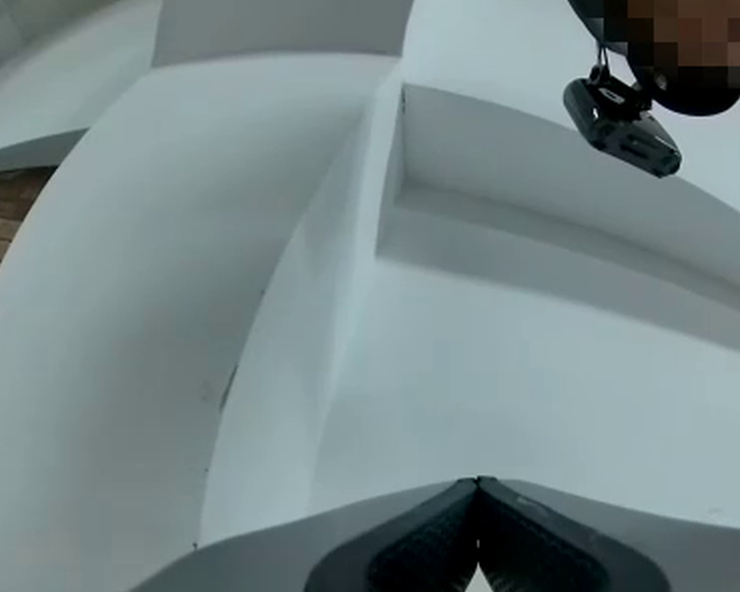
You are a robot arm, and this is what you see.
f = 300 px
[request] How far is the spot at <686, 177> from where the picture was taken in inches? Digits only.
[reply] 9.9
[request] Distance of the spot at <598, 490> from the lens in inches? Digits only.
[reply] 9.7
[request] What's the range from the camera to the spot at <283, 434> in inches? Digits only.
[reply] 9.0
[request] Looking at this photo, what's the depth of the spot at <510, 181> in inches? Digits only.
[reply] 15.5
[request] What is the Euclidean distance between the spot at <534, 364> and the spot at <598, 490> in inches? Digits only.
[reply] 7.2
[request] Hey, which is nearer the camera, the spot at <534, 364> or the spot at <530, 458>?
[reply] spot at <530, 458>
